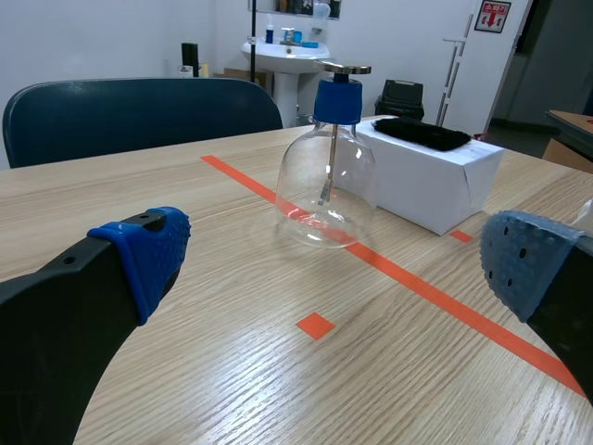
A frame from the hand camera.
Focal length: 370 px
Question: How far from the camera would you say the box @ <431, 176> is, in cm?
Answer: 36.4 cm

Question: What is the depth value of the flask @ <325, 186>, in cm?
Answer: 29.3 cm

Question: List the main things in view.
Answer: Gripper fingers, table, orange tape, clear glass vessel, white box, black fuzzy item, chairs, sink

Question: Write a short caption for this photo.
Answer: Gripper facing items on a taped table

Question: I'm wondering how far the box @ <431, 176> is from pixel <11, 225>. (Unit: cm)
Answer: 39.2 cm

Question: how much deeper in the frame is pixel <500, 114> than pixel <398, 110>
(Unit: cm)
Answer: 148.4 cm

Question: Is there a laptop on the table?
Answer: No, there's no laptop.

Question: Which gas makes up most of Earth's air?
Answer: Nitrogen

